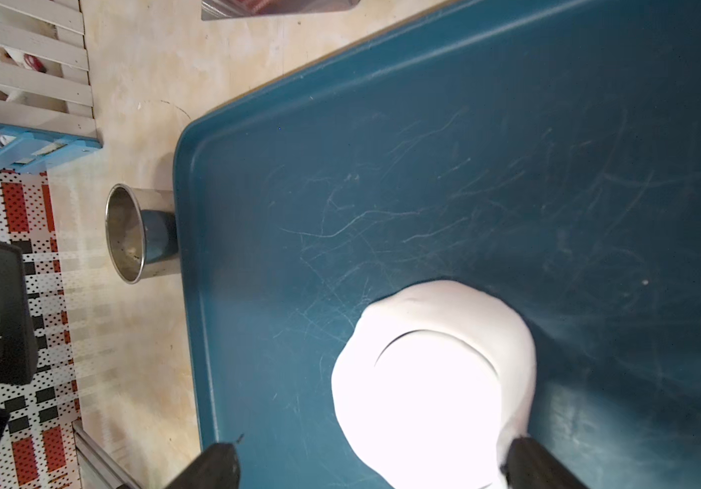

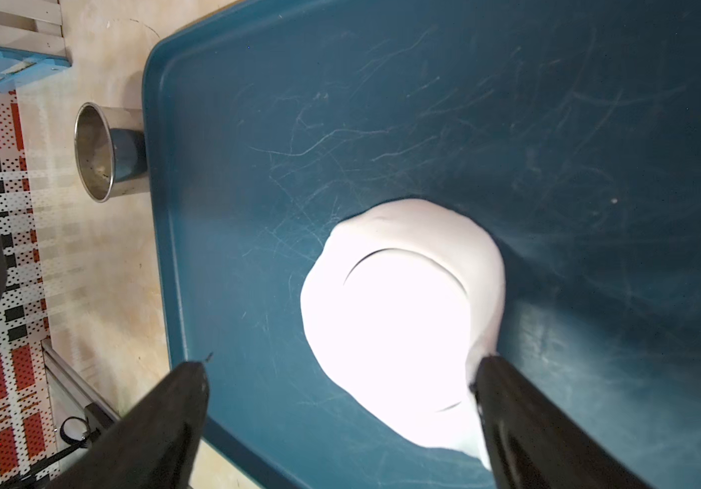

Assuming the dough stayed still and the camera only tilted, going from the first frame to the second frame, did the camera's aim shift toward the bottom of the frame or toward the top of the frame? toward the bottom of the frame
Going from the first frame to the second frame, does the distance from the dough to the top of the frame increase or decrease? decrease
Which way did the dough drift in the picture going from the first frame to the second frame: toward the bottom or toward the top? toward the top
